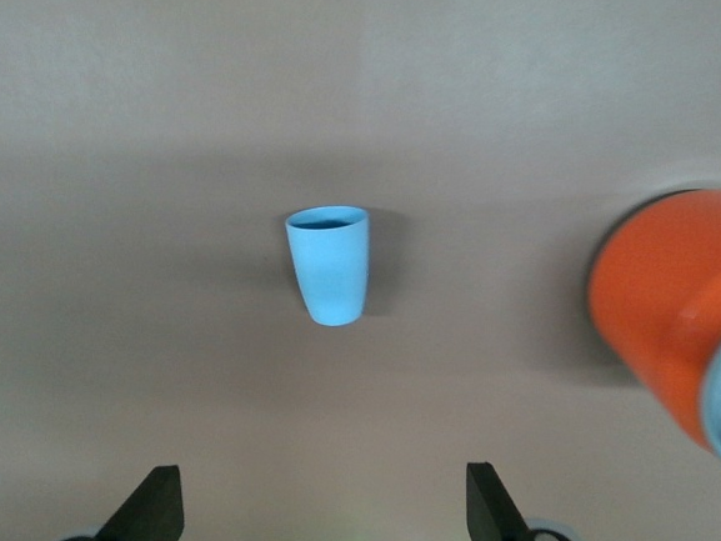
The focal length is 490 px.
If the end effector should aim straight at the can, what in-plane move is needed in millimetres? -> Just 237 mm to the right and 29 mm up.
Compute the distance along the gripper's forward axis from the finger tips to the cup. Use millimetres. -> Approximately 285 mm.
Follow the gripper's pointing line: does it get within 25 mm of the cup? -> no
